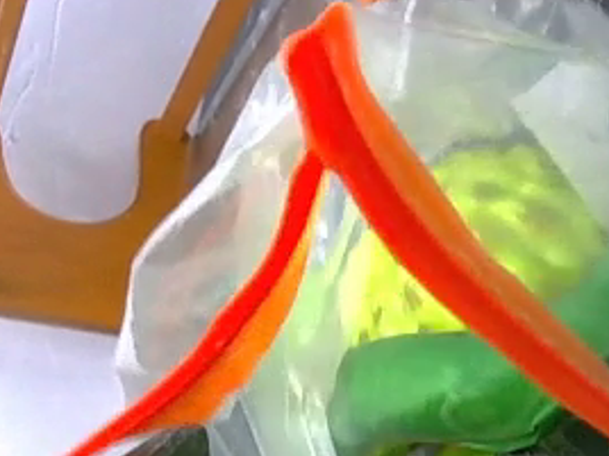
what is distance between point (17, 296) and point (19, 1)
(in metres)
0.234
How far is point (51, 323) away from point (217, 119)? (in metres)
0.186
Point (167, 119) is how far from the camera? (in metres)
0.692
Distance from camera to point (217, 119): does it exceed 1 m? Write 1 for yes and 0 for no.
0
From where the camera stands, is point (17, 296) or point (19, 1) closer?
point (19, 1)
